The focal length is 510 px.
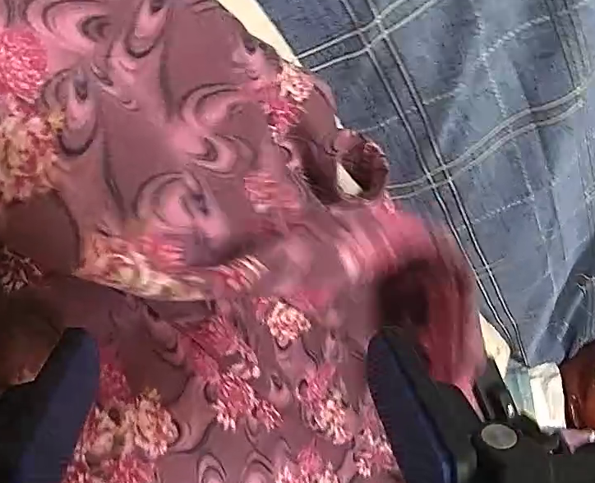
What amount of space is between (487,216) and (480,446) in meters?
0.417

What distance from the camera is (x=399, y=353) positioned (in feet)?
0.344

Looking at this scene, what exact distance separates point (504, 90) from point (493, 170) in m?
0.080

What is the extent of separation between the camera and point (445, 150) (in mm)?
406

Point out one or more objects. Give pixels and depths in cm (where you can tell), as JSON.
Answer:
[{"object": "blue plaid quilt", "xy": [464, 12], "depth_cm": 32.0}, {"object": "pink floral garment", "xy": [127, 127]}]

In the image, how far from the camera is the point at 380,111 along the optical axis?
0.377 m

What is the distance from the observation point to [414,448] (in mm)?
88

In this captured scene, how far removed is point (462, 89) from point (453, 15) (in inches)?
2.45

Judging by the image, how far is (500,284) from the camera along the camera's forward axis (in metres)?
0.538

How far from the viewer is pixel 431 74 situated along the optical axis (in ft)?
1.164

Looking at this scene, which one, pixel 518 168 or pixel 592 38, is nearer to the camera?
pixel 592 38

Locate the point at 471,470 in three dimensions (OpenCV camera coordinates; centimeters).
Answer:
(3.0, 3.8, 7.5)

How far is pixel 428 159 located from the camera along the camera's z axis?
41.3 cm

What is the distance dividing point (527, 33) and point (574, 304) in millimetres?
406

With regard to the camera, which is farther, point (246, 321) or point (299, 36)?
point (299, 36)

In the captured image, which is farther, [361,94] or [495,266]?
[495,266]

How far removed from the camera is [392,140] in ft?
1.306

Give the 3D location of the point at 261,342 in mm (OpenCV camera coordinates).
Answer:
(-16, 48, 236)
